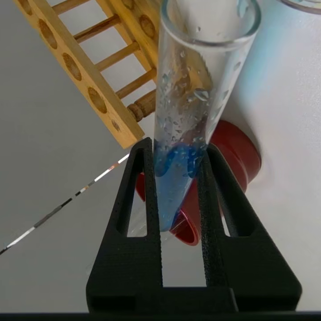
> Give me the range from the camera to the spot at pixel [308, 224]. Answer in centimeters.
Roughly 26.2 cm.
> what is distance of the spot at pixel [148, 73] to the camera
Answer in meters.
Close to 0.262 m.
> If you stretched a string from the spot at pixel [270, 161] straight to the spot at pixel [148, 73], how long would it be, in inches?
My estimate is 5.2 in.
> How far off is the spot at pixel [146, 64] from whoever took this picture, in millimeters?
Around 267 mm.
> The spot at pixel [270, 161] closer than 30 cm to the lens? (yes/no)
Yes.
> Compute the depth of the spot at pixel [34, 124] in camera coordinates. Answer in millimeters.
Close to 389 mm.
